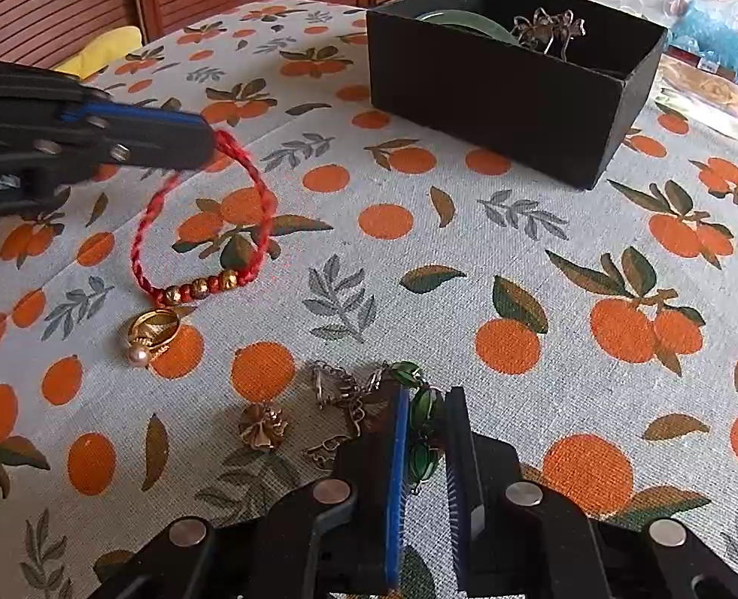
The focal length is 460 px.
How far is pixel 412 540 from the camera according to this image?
108 millimetres

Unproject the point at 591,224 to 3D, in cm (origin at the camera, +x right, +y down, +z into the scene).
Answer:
(9.1, -3.1, 17.4)

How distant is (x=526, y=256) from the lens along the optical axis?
16.5 centimetres

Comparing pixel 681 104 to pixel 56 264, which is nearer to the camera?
pixel 56 264

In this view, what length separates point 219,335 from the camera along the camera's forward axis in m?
0.151

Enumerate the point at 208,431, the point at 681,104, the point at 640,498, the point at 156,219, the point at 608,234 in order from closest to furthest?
the point at 640,498
the point at 208,431
the point at 608,234
the point at 156,219
the point at 681,104

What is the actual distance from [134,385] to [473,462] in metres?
0.114

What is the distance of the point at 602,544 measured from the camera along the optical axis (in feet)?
0.217

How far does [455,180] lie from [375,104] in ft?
0.251

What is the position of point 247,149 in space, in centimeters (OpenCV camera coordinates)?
(-6.3, -7.5, 22.0)

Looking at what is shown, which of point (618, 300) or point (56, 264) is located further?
point (56, 264)

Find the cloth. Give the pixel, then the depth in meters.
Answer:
(580, 249), 0.166 meters

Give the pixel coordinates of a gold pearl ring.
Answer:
(153, 331)

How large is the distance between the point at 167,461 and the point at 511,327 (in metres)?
0.117

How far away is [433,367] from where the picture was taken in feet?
0.457

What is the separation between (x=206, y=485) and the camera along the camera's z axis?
0.391 feet

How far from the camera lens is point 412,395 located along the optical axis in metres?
0.130

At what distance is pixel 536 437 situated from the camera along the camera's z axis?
0.400 feet
